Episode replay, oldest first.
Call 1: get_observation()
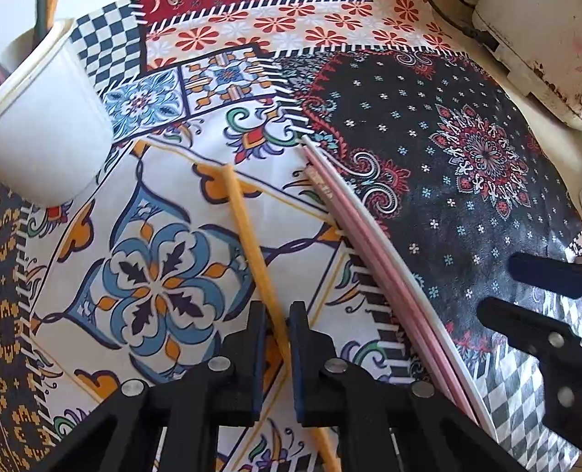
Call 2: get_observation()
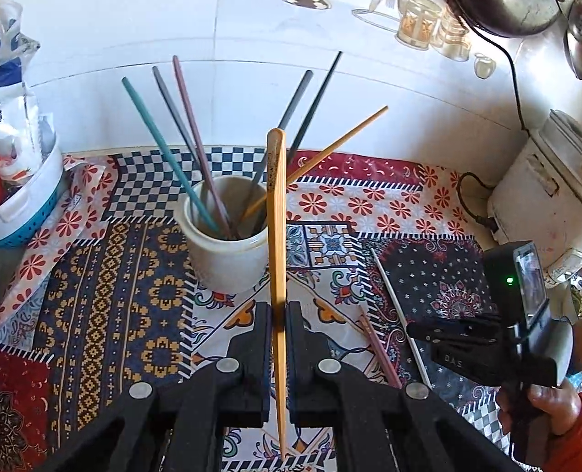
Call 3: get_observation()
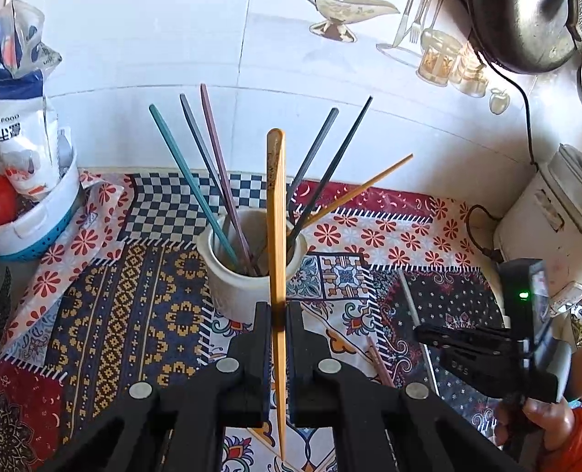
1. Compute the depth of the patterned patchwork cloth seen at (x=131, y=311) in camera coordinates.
~27.1 cm
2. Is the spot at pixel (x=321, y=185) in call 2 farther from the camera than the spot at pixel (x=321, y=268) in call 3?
Yes
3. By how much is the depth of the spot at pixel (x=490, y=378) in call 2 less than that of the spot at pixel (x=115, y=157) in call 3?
19.2 cm
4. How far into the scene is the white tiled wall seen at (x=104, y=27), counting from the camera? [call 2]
~20.7 cm
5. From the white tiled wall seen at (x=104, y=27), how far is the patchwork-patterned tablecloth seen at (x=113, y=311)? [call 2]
~33.3 cm
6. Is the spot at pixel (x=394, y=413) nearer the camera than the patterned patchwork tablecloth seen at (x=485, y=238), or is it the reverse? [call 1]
The spot at pixel (x=394, y=413)
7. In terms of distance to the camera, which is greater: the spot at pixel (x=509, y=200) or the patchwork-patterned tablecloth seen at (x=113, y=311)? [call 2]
The spot at pixel (x=509, y=200)
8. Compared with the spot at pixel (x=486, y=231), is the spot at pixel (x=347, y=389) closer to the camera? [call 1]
Yes
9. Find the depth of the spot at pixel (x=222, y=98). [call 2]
~32.7 cm
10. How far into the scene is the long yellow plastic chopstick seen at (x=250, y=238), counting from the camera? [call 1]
~13.7 cm
